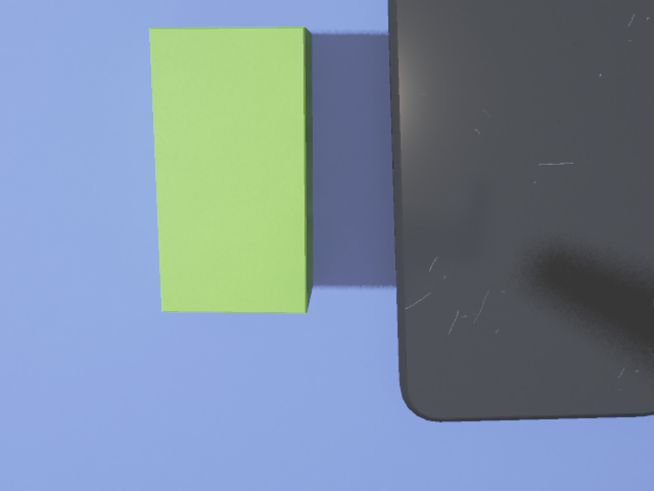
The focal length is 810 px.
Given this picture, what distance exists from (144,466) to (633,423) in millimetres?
142

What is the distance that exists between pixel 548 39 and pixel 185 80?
9.1 cm

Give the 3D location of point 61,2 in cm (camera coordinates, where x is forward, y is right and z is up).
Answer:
(21.3, -7.0, 6.4)

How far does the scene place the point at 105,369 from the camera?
0.765 feet

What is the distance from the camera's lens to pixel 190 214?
7.60 inches

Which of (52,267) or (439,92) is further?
(52,267)

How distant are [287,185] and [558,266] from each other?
0.077m

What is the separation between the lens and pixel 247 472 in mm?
238

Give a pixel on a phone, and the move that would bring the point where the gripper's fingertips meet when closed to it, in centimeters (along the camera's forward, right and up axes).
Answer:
(542,205), offset (11.5, 5.6, 3.6)

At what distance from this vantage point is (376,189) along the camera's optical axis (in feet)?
0.721

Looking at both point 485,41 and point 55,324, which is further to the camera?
point 55,324

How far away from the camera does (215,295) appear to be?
197 mm

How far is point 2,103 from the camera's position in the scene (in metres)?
0.219

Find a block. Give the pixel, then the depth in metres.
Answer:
(234, 168), 0.190 metres

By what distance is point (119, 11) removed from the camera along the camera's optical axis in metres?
0.213

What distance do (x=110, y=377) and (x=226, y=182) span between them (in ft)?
0.257

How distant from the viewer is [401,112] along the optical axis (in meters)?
0.207

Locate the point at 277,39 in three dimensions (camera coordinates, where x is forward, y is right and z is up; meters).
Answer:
(0.184, -0.011, 0.047)
